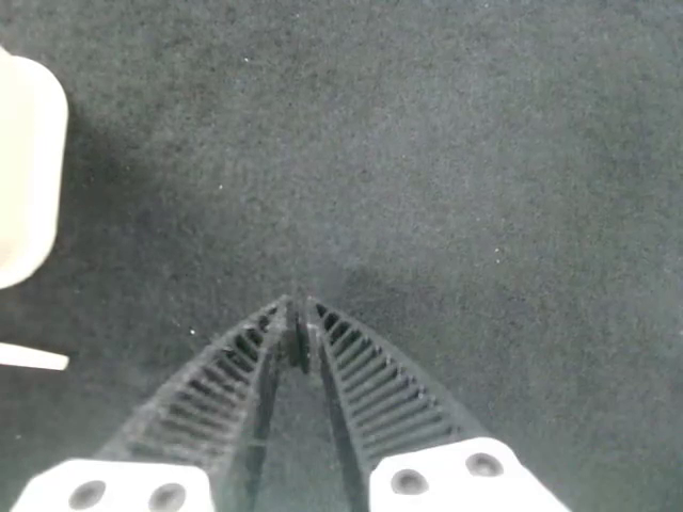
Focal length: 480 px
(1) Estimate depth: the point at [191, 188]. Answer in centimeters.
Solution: around 14.6 centimeters
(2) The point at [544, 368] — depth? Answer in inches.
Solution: around 5.7 inches
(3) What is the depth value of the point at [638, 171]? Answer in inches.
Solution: around 6.0 inches
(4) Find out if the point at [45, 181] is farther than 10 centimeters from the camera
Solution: yes
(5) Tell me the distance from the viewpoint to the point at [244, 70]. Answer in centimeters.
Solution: around 15.2 centimeters
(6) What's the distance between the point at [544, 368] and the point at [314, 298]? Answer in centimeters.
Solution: around 7.1 centimeters
